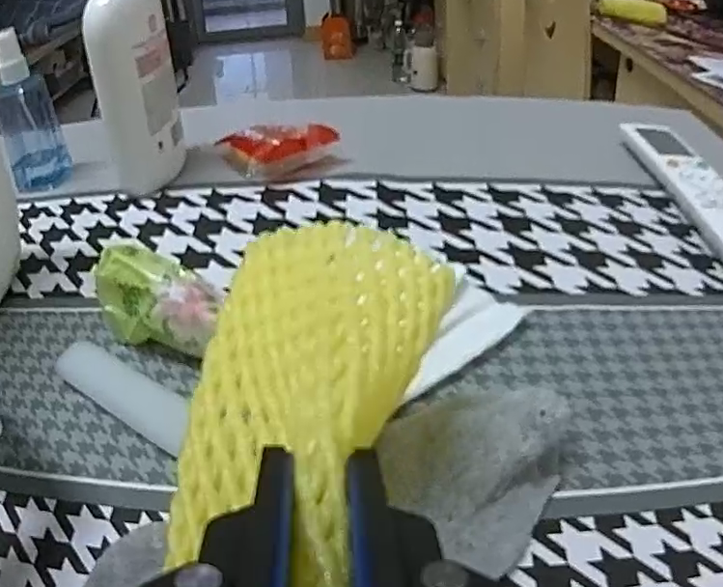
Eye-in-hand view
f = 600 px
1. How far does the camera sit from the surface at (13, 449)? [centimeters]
21.2 centimeters
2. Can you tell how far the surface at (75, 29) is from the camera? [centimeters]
279.5 centimeters
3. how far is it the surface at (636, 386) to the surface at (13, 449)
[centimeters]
26.7 centimeters
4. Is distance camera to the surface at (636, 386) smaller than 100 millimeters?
no
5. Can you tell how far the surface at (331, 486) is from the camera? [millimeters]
110 millimeters
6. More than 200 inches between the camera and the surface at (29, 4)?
no
